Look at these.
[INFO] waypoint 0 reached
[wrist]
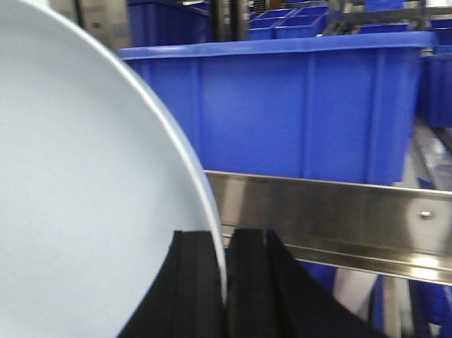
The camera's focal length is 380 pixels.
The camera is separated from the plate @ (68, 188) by 153 millimeters.
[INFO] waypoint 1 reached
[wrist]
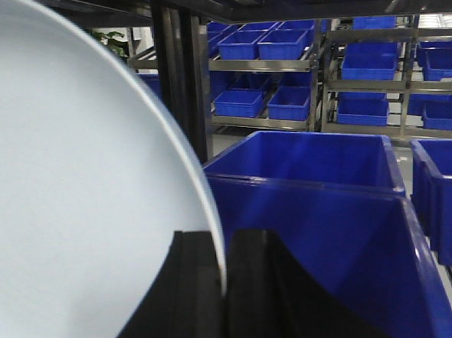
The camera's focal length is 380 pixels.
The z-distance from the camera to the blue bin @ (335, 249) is 580 millimeters.
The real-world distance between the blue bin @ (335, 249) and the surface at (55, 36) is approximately 525 millimeters.
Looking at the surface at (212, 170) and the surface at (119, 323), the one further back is the surface at (212, 170).
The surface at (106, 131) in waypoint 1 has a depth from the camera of 152 millimeters.
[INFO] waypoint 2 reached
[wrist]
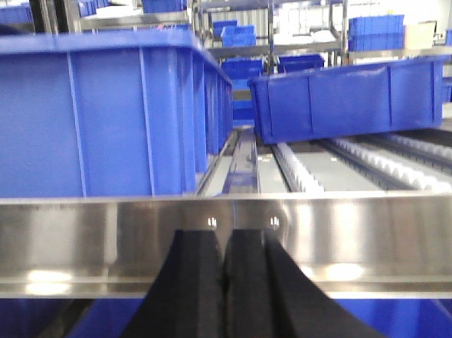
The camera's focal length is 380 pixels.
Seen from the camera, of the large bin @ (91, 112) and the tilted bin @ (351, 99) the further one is the tilted bin.
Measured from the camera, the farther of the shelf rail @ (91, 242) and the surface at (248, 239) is the shelf rail @ (91, 242).
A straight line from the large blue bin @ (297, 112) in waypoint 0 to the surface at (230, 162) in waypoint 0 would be 113 millimeters long.
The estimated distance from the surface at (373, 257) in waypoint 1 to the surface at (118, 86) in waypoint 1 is 512 millimeters.
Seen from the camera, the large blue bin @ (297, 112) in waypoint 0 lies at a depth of 400 millimeters.
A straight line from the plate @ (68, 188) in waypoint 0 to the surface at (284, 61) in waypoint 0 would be 290 millimeters long.
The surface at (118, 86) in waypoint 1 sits 140 millimeters from the camera.
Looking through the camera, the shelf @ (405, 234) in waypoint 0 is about 422 millimeters away.
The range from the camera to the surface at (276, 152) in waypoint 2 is 901 millimeters.
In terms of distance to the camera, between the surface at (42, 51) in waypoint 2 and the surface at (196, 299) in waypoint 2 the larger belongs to the surface at (42, 51) in waypoint 2.
